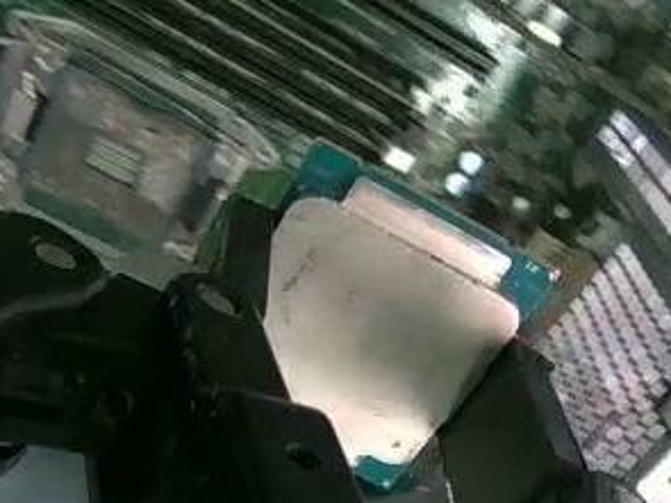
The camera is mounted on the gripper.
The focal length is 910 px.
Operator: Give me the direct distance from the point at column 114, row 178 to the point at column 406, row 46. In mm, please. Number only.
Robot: 116
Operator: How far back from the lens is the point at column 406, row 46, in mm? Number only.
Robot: 320
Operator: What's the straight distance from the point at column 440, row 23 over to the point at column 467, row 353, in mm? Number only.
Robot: 191
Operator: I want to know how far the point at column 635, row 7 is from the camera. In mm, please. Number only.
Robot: 314
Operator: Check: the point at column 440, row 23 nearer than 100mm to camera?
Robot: no
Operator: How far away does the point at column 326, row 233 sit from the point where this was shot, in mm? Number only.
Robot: 142
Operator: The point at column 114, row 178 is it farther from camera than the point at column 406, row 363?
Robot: yes
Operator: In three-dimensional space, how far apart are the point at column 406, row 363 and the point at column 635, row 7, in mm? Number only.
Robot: 210
